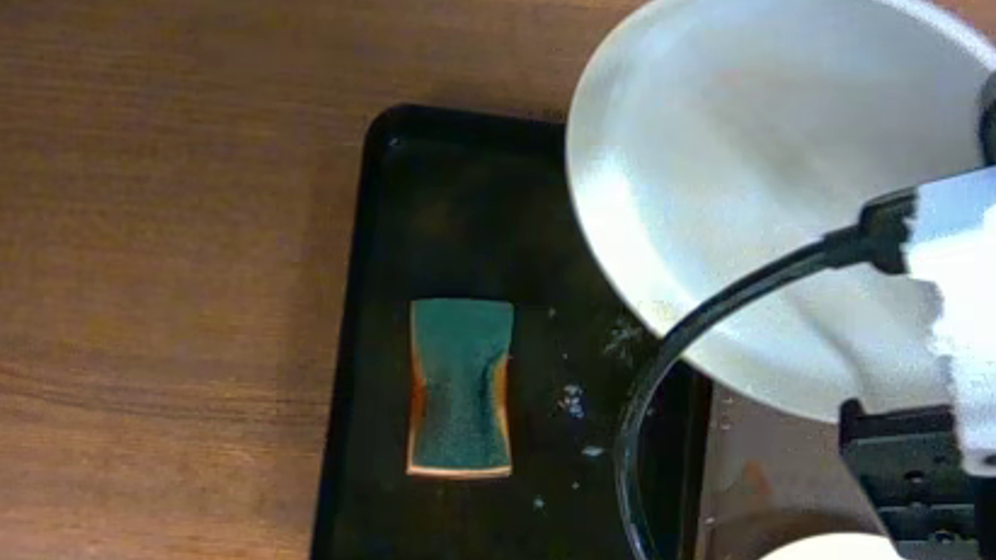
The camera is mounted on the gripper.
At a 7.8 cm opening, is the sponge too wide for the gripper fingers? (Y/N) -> N
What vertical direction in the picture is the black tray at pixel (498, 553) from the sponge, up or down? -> down
